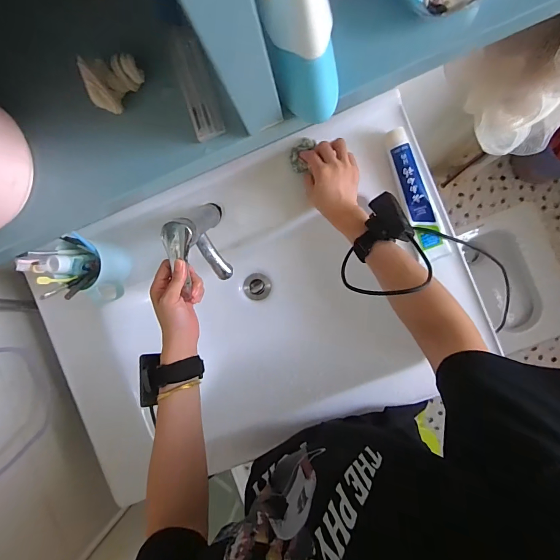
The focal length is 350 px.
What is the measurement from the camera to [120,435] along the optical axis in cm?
62.9

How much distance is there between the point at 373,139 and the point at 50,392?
721 millimetres

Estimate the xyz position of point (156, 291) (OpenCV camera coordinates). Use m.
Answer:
(-0.167, 0.015, 0.467)

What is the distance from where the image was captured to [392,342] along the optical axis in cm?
60.6

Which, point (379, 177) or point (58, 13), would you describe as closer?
point (58, 13)

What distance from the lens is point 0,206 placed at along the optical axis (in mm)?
166

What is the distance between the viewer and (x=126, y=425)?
634 mm

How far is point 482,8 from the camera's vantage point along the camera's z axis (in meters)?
0.158

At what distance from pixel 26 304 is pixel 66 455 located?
0.292 meters

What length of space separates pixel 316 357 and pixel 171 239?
35.3 cm

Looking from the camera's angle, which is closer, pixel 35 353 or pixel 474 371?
pixel 474 371

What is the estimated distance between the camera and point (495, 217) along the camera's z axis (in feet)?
4.375

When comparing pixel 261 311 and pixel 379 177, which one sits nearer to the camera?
pixel 379 177

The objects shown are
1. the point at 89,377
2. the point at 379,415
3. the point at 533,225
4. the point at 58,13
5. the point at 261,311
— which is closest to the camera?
the point at 58,13

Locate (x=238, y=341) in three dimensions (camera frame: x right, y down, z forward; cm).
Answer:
(-8.7, 13.0, 72.8)

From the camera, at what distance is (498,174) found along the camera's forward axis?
1.322m

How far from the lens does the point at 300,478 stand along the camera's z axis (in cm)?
35.9

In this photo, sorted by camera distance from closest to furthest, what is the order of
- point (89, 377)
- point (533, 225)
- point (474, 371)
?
point (474, 371)
point (89, 377)
point (533, 225)

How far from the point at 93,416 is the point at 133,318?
185mm

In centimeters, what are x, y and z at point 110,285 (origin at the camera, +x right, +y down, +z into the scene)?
(-28.4, 0.9, 58.0)

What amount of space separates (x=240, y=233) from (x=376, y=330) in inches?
11.77

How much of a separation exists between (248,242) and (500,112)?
1.325ft

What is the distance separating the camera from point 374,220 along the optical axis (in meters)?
0.473
